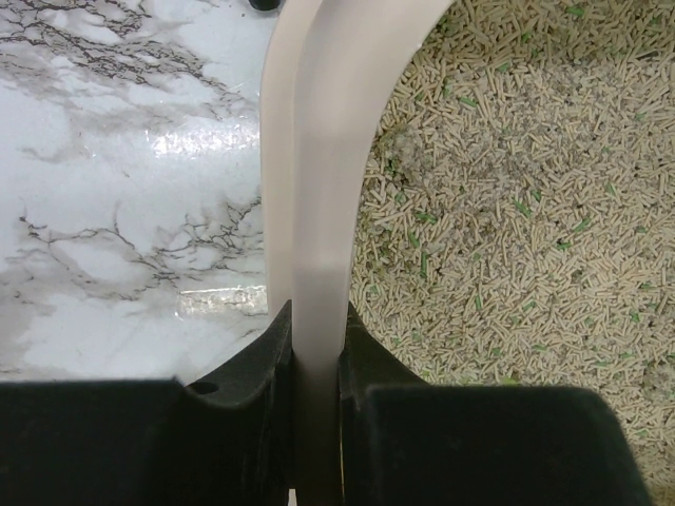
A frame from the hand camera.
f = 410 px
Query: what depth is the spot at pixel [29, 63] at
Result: Around 21.5 centimeters.
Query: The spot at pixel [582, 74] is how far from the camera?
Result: Around 19.2 centimeters.
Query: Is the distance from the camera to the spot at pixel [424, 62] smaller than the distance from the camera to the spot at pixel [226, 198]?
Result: Yes.
